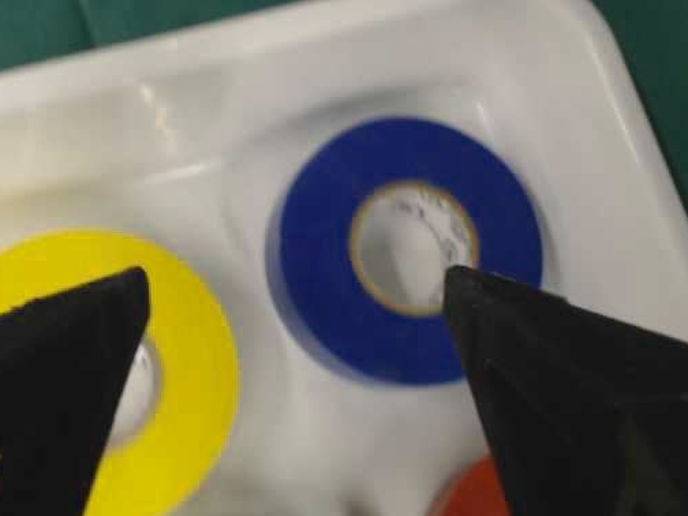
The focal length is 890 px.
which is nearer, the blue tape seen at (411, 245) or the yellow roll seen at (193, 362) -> yellow roll
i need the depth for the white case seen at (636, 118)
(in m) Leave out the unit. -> 0.242
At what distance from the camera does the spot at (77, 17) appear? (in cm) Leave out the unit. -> 23.9
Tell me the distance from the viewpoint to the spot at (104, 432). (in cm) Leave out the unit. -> 13.0
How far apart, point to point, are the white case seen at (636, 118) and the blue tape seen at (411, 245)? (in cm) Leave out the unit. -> 7.0
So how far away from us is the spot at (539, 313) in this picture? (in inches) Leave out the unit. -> 4.6
